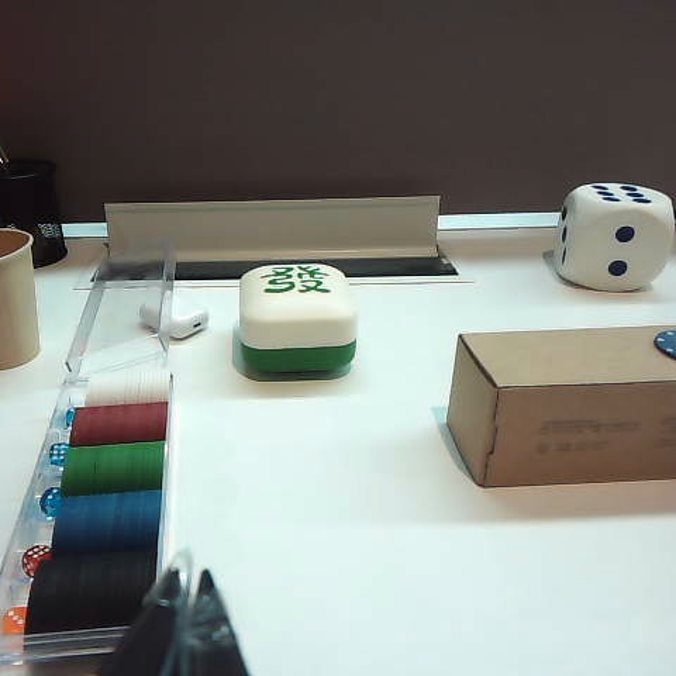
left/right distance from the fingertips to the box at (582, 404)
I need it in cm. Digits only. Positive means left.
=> -18.7
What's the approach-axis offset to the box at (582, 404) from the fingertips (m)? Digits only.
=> 0.223
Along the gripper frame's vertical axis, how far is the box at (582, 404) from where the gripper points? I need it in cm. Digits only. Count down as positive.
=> 11.9
